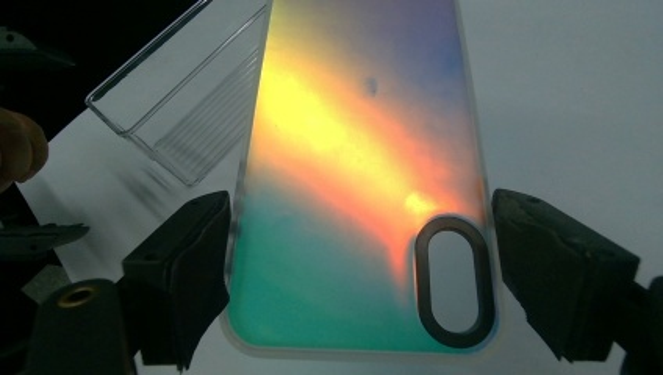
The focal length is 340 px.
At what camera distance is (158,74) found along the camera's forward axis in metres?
0.409

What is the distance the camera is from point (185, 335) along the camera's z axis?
0.212 ft

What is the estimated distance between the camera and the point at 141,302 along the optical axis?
0.061 metres

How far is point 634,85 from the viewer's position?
0.674 ft

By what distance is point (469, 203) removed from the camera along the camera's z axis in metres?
0.089

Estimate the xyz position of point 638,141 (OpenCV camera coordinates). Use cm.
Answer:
(17.0, -2.5, 18.7)

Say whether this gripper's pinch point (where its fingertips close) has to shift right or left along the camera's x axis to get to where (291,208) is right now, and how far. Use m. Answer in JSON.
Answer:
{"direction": "left", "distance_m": 0.019}

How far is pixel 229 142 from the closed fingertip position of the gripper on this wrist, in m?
0.224

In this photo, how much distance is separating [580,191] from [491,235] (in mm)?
135

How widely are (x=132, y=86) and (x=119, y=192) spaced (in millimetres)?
162

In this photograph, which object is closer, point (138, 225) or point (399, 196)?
point (399, 196)

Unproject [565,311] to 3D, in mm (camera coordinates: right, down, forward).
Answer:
(47, 25, 67)

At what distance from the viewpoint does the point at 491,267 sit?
0.086 metres

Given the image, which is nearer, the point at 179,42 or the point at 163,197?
the point at 163,197

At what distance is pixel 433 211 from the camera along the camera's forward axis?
0.088 metres

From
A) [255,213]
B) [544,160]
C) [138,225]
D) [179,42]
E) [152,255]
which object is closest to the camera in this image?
[152,255]

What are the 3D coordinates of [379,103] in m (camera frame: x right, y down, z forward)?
(0.014, -0.024, 0.097)

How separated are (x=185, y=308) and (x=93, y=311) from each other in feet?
0.049

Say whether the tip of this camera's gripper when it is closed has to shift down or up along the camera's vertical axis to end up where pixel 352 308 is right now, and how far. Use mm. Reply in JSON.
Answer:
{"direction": "down", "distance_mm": 23}

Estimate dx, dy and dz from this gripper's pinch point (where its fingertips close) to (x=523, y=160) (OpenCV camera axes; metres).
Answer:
(0.107, -0.023, 0.092)

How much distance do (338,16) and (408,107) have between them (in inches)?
1.62

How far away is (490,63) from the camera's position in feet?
0.835

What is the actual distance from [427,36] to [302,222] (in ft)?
0.228

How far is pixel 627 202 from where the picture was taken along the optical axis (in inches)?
6.80

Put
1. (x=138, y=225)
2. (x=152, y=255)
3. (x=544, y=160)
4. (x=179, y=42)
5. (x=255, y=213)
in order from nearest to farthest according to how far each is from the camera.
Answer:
(x=152, y=255)
(x=255, y=213)
(x=544, y=160)
(x=138, y=225)
(x=179, y=42)

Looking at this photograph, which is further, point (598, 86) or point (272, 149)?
point (598, 86)

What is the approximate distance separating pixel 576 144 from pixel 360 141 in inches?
6.78
